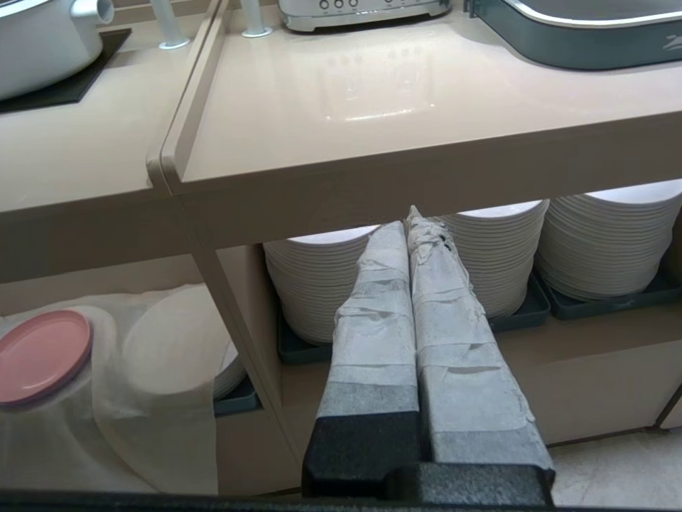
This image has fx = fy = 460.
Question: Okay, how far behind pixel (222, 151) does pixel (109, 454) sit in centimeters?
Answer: 31 cm.

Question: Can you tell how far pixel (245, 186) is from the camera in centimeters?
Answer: 49 cm.

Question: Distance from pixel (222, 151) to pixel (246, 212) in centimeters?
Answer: 7 cm.

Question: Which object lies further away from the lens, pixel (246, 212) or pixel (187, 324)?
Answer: Pixel (187, 324).

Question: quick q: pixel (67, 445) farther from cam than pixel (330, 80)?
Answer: Yep.

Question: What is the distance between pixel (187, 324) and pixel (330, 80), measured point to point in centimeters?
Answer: 53 cm.

